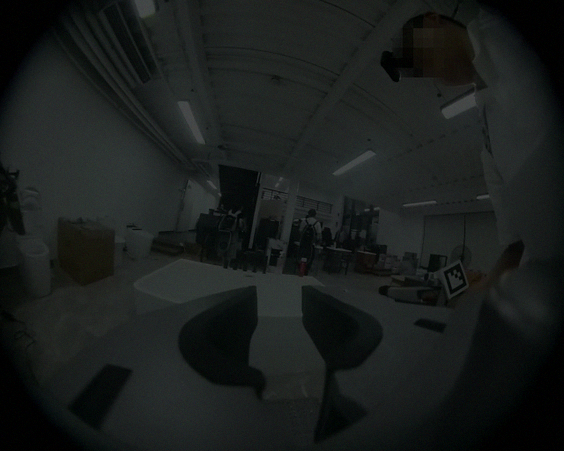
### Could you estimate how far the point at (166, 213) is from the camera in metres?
3.42 m

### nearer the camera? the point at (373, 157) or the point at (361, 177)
The point at (373, 157)

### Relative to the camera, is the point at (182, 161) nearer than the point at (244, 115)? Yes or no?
No

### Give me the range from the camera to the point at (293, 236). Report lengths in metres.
4.05 m

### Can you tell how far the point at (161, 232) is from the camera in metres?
3.31 m

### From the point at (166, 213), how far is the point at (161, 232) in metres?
0.63 m

